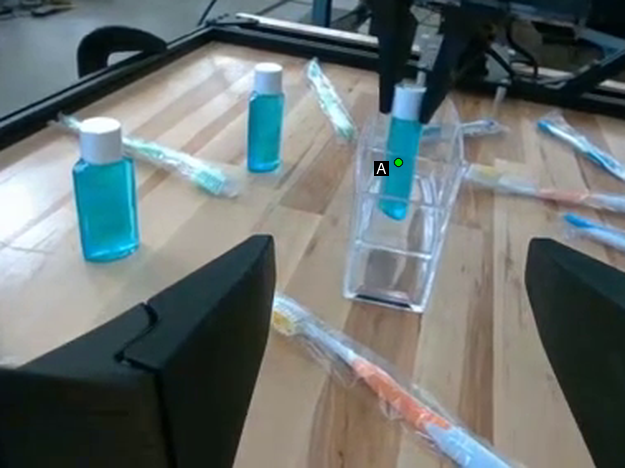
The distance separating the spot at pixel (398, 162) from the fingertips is 240 mm.
